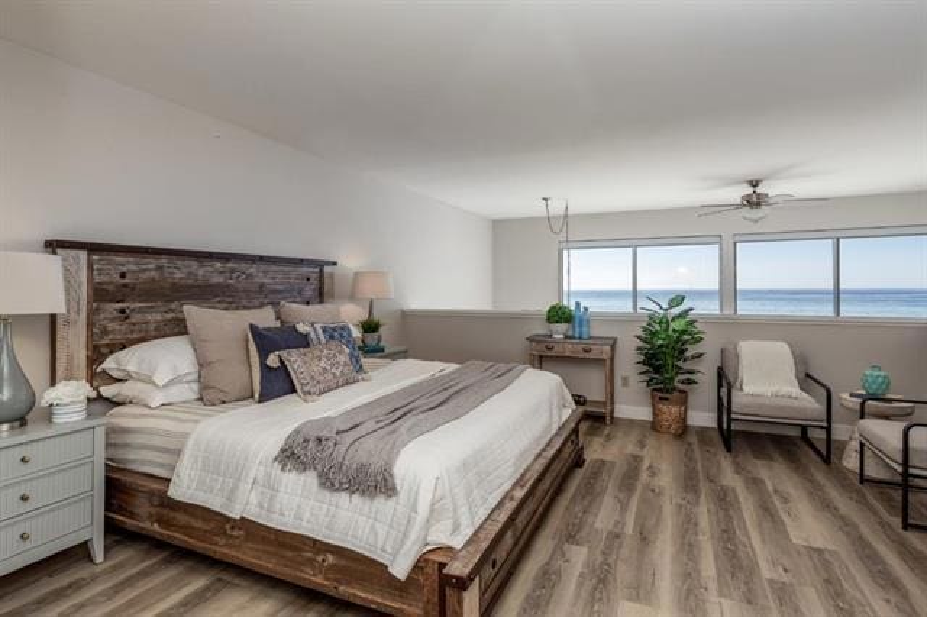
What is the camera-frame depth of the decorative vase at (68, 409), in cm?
213.1
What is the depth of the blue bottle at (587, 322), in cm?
481.6
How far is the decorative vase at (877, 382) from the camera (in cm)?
335.2
